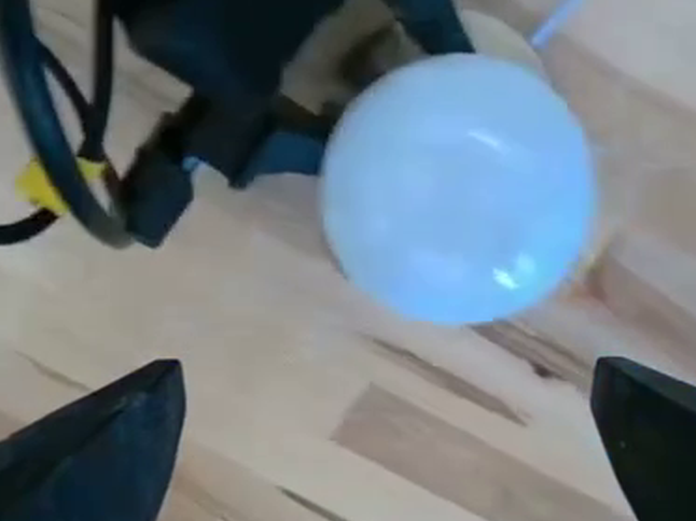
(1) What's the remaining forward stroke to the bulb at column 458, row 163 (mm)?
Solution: Approximately 27 mm.
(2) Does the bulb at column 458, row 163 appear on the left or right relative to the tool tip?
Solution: Right.
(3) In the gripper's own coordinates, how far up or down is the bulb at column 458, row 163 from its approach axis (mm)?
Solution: Up: 36 mm.
